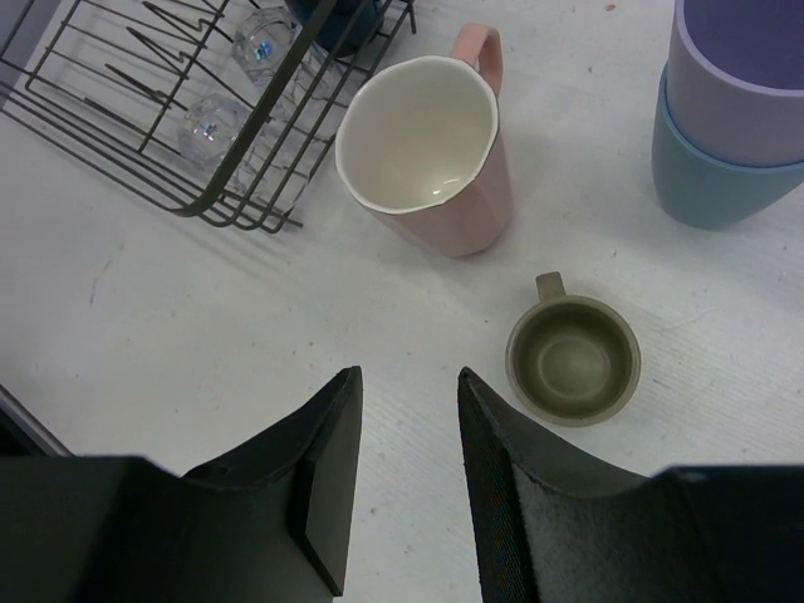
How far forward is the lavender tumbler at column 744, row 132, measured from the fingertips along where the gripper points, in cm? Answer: 7.9 centimeters.
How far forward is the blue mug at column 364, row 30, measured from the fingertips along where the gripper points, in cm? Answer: 28.7 centimeters.
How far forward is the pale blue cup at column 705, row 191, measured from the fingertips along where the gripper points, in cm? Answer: 10.8 centimeters.
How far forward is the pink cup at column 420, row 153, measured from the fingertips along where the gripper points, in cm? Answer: 17.4 centimeters.
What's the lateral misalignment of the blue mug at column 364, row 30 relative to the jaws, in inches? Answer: 1.3 inches left.
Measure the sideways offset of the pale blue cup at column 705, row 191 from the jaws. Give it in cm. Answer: 13.9 centimeters right.
